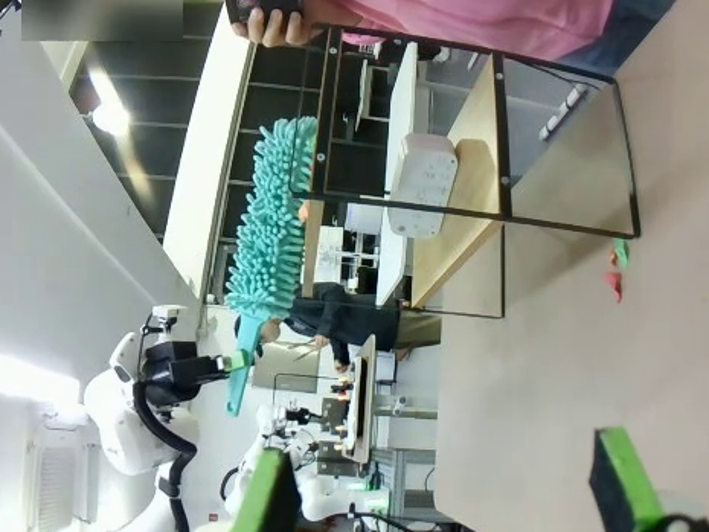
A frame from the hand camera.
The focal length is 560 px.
**Question:** Compute the depth of the spot at pixel column 625, row 191 in camera coordinates.
**Answer:** 0.53 meters.

**Question:** Less than 5.3 meters between the lens and the spot at pixel column 400, row 427? Yes or no?
**Answer:** Yes.

**Question:** What's the camera's distance to the spot at pixel column 11, row 258?
**Answer:** 2.23 meters.

**Question:** Which one is more distant from the lens: the spot at pixel column 516, row 316 or the spot at pixel column 708, row 198?
**Answer:** The spot at pixel column 516, row 316.

**Question:** What is the distance between the camera and the spot at pixel column 14, row 330?
**Answer:** 2.29 meters.

**Question:** For this image, determine the depth of the spot at pixel column 32, row 134.
**Answer:** 2.19 meters.

**Question:** What is the distance between the spot at pixel column 625, row 191 and the spot at pixel column 516, row 316, measured point to point?
**Answer:** 0.32 meters.

